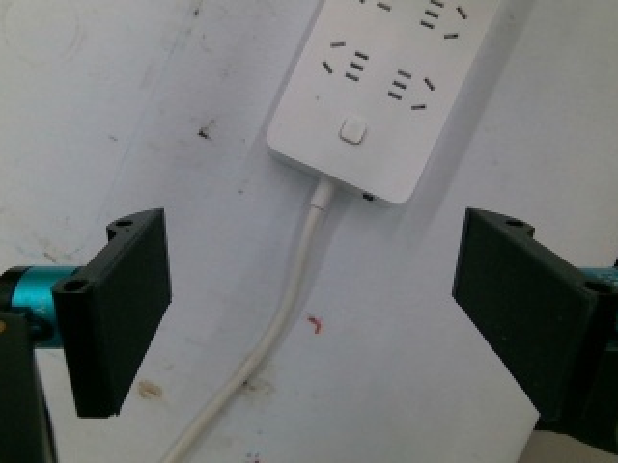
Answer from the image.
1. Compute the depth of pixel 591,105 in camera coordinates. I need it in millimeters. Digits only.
262
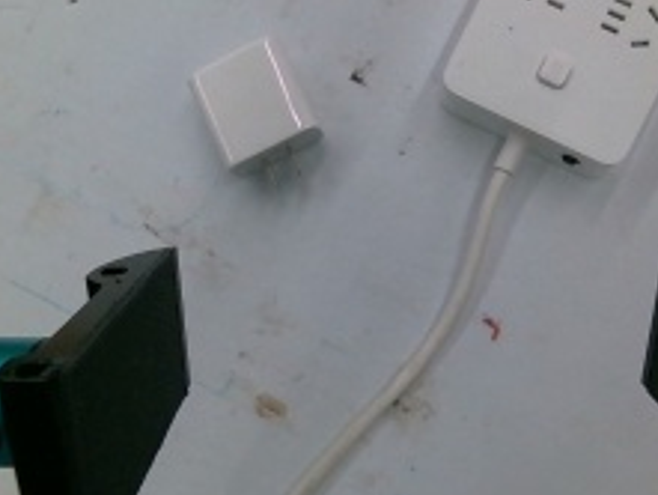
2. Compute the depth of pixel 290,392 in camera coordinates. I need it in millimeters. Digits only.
310
